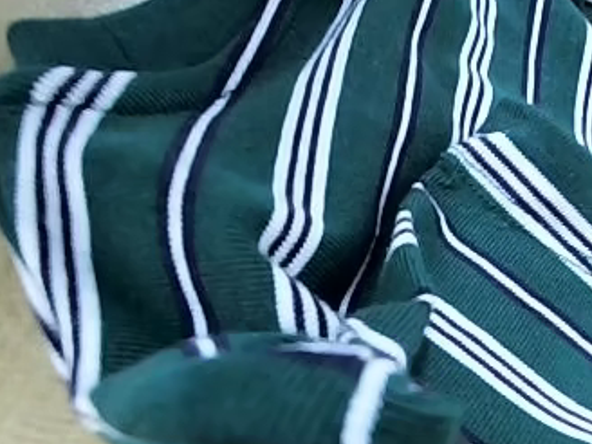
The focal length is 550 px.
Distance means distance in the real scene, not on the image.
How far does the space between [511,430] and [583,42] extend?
154 millimetres

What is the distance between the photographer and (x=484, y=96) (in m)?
0.173

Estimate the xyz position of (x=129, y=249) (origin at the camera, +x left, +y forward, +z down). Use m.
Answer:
(0.037, 0.130, 0.007)

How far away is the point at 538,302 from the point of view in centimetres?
13.5

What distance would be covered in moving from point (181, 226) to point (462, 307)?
7.0 centimetres

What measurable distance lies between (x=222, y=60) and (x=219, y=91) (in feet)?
0.037

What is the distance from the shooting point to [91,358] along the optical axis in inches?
4.77

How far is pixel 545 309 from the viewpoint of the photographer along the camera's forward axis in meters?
0.135

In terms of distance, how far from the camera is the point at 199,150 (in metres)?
0.143

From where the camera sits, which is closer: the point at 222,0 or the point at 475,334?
the point at 475,334

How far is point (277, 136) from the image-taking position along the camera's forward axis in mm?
149

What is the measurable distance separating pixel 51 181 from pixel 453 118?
10.8cm

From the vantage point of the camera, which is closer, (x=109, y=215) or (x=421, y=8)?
(x=109, y=215)

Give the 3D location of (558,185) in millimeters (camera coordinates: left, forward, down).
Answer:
(-71, 145, -11)

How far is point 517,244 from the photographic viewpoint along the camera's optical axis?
14.1 centimetres

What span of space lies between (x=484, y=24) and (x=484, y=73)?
0.025 metres

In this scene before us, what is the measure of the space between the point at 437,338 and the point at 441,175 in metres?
0.047

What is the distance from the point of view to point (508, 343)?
0.427ft

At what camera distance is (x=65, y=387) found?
0.411 ft

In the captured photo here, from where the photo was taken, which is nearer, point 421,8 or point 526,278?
point 526,278

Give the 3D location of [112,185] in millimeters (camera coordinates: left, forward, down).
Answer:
(42, 139, -8)
